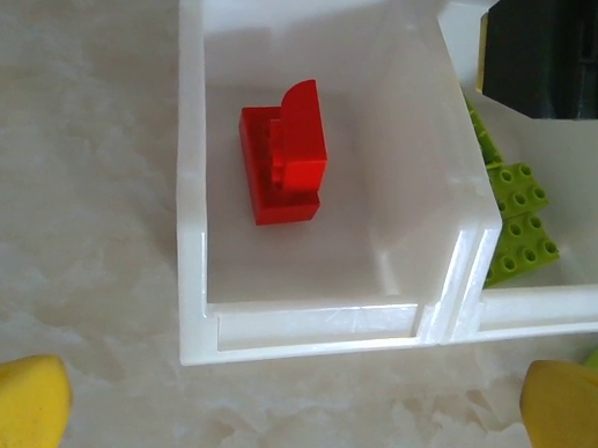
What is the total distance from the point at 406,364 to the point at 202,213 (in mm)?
141

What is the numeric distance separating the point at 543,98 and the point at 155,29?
235 mm

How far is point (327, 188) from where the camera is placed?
0.269 meters

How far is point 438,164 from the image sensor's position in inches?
7.92

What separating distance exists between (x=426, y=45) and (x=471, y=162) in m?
0.068

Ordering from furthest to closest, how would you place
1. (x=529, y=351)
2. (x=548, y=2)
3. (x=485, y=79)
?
(x=529, y=351), (x=485, y=79), (x=548, y=2)

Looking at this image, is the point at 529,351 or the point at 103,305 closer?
the point at 103,305

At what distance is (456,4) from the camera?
0.245 m

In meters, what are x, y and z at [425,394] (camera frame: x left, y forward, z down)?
(-0.065, 0.235, 0.087)

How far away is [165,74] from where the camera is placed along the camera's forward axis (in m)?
0.279

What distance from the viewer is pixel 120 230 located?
0.232 metres

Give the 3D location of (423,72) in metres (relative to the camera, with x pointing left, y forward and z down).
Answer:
(-0.060, 0.219, -0.073)

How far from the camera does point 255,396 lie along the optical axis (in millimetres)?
215

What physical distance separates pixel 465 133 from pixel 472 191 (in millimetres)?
30

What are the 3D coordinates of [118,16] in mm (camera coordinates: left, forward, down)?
(117, 289, -134)

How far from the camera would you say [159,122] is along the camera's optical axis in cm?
26.4

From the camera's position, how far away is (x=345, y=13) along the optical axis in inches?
9.54

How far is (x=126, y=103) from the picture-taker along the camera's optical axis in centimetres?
26.4

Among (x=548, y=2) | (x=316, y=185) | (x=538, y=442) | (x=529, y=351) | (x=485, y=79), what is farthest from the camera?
(x=529, y=351)

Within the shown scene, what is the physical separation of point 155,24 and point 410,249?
21.7 centimetres

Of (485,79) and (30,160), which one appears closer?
(485,79)

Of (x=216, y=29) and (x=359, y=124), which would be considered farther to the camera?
(x=359, y=124)

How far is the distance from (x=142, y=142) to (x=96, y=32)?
0.087 m
